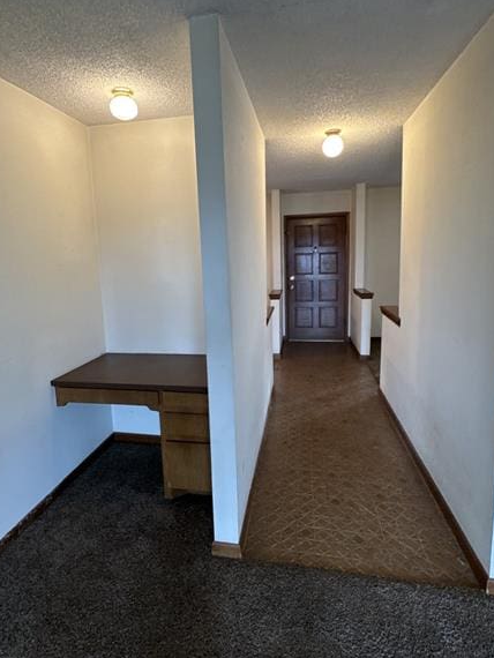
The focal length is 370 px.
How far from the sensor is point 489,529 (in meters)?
1.69

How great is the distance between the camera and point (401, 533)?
2074 millimetres

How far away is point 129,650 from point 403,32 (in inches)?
110

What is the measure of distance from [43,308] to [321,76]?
6.90 feet

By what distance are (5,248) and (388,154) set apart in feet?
11.5

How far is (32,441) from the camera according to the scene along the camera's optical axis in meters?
2.18

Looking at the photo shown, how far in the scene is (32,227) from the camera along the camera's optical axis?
2116 mm

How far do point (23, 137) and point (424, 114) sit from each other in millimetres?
2484

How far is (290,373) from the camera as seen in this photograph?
468 cm

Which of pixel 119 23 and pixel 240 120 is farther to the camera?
pixel 240 120

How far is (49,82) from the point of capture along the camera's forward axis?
6.26 ft

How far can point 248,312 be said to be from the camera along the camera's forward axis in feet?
7.76

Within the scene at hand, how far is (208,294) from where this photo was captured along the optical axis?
1.66 meters

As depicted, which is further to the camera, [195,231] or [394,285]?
[394,285]

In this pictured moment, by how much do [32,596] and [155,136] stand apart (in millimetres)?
2697

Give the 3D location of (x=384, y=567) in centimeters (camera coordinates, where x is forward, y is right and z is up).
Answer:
(186, 64, -111)

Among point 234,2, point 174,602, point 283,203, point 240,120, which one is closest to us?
point 234,2

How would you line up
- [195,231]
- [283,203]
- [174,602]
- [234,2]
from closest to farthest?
1. [234,2]
2. [174,602]
3. [195,231]
4. [283,203]

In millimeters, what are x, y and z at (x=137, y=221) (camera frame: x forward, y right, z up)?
(2683, -808, 803)

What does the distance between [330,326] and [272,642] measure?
5186mm

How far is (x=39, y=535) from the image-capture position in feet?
6.80

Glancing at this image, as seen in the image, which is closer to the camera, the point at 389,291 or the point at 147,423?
the point at 147,423

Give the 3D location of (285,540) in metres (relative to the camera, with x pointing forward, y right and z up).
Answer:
(2.03, 0.20, -1.09)
